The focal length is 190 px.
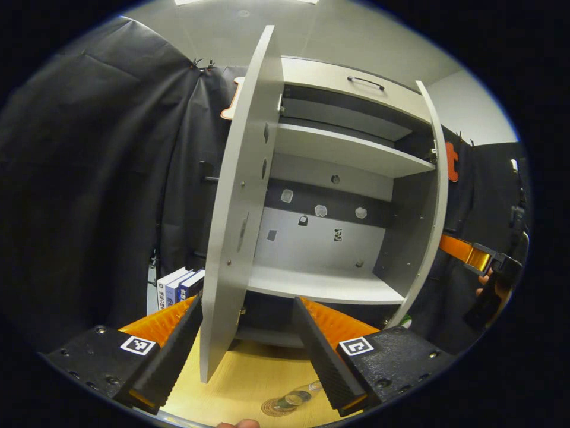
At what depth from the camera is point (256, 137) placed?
21.3 cm

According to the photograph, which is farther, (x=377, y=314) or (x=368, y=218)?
(x=368, y=218)

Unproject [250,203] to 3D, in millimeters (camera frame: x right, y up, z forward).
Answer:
(-45, 17, 251)

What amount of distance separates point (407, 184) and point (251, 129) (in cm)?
60.4

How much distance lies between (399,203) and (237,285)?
616 millimetres

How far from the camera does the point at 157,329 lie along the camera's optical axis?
71 millimetres

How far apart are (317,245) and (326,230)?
0.067 metres

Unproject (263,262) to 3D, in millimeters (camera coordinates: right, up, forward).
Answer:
(-69, -184, 613)

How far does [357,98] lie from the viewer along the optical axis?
0.408 m

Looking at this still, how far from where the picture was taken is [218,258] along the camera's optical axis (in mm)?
163

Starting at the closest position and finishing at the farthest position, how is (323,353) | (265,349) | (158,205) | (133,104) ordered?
1. (323,353)
2. (133,104)
3. (265,349)
4. (158,205)

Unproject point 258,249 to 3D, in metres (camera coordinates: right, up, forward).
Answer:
(-0.095, -0.149, 0.686)

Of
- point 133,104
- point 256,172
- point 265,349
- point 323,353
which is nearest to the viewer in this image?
point 323,353

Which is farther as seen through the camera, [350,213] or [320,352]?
[350,213]

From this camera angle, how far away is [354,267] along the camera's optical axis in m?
0.691

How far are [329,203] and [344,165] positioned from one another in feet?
0.555

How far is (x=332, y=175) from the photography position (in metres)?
0.662

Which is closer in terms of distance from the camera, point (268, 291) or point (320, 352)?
point (320, 352)

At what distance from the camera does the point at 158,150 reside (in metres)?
0.552

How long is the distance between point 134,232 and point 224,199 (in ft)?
1.962

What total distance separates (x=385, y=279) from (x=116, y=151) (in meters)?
0.976

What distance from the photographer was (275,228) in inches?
26.71

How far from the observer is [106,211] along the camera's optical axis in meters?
0.372
